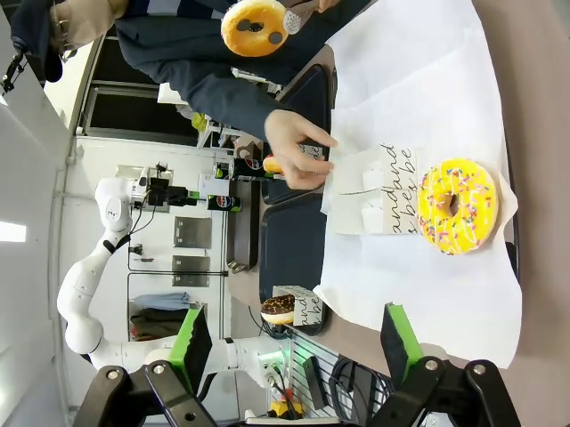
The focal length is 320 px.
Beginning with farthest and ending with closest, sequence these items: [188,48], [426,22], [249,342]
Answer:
[249,342] → [188,48] → [426,22]

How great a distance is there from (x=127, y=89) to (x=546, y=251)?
13.628 ft

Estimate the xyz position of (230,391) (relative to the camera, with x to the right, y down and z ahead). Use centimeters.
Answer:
(-61.7, 191.6, 320.8)

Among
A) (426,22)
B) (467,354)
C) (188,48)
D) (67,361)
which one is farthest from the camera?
(67,361)

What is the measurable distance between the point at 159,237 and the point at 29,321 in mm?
1662

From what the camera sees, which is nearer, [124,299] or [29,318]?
[29,318]

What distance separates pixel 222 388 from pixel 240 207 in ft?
9.631

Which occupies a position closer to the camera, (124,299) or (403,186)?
(403,186)

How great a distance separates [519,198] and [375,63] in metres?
0.290

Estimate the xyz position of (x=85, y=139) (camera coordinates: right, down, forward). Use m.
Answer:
(-2.338, -0.942, 3.176)

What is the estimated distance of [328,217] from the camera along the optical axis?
46.9 centimetres

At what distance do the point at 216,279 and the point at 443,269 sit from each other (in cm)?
330.3

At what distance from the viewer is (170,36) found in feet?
1.978

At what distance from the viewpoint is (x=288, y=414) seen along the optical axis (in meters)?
0.915

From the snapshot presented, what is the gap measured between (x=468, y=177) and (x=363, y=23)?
327 millimetres

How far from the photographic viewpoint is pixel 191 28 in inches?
23.66

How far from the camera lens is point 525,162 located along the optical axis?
240 mm

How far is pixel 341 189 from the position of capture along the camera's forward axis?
43.8 cm

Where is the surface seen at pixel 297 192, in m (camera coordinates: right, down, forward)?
(0.026, -0.057, 0.673)

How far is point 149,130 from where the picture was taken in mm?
3483

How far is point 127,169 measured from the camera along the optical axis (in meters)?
3.347

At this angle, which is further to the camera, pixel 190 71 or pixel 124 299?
pixel 124 299

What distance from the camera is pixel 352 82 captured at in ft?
1.552
